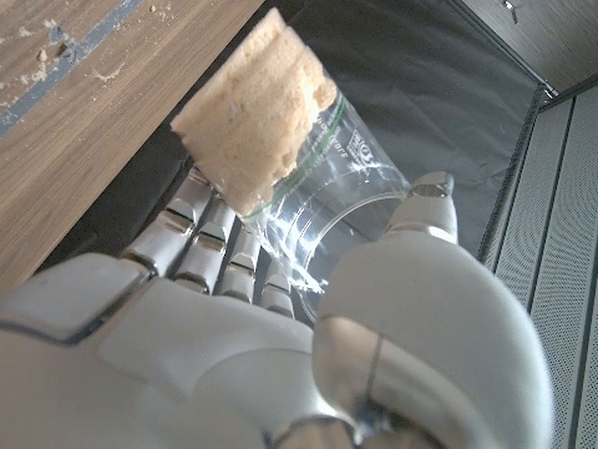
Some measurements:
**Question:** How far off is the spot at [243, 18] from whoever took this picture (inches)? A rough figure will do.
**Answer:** approximately 25 in

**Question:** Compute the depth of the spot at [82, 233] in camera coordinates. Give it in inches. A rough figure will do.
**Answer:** approximately 18 in

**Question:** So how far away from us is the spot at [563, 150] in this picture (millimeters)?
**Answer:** approximately 1731 mm

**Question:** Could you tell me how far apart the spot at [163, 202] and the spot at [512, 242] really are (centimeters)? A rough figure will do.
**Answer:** approximately 175 cm

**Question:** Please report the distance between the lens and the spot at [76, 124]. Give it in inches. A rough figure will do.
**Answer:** approximately 13 in

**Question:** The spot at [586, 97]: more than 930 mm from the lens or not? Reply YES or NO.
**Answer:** YES

